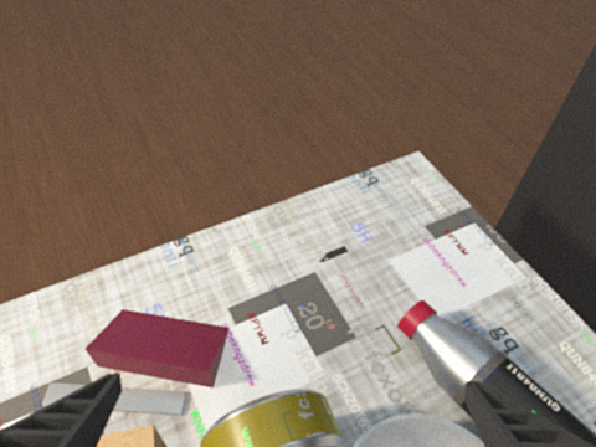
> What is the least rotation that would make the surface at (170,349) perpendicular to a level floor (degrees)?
58
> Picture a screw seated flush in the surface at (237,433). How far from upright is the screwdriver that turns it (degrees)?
26
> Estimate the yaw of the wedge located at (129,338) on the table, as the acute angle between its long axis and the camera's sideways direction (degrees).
9
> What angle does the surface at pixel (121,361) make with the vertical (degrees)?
1
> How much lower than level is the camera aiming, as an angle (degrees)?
51
